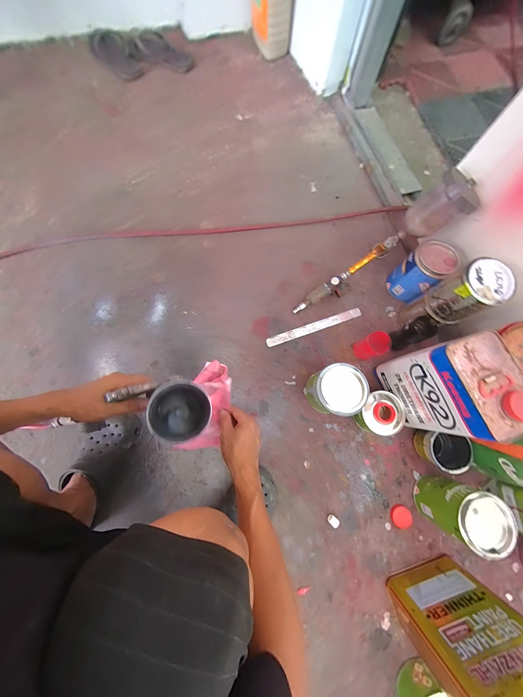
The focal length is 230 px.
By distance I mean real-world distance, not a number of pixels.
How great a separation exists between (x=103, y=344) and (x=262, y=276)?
1.608ft

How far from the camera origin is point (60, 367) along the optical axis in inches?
24.57

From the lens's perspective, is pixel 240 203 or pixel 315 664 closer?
pixel 315 664

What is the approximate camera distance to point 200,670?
0.13 metres

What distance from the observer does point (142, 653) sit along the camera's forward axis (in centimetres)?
12.2

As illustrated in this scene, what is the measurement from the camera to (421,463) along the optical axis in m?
0.58

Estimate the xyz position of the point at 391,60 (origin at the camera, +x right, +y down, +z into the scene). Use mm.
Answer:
(553, -1226, 966)

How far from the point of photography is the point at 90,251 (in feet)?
2.35

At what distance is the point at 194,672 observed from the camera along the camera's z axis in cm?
12.6

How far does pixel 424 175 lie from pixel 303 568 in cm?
125.4

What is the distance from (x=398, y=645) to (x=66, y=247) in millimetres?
1343

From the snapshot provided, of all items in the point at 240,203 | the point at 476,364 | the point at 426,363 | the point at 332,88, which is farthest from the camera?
the point at 332,88

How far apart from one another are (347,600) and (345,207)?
106.0 centimetres

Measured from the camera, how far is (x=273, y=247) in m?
0.70

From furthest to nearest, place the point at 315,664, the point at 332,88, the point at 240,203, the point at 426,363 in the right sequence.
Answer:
the point at 332,88 > the point at 240,203 > the point at 315,664 > the point at 426,363

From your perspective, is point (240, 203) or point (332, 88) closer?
point (240, 203)

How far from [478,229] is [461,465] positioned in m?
0.55

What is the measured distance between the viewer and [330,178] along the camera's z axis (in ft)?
2.52

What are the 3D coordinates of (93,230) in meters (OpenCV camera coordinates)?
(-0.551, -0.389, 0.745)

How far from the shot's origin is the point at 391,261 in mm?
700

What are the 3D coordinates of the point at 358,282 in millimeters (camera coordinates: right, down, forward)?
(289, -197, 679)

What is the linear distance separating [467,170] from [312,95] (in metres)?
0.70

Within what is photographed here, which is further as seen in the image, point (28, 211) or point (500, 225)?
point (28, 211)
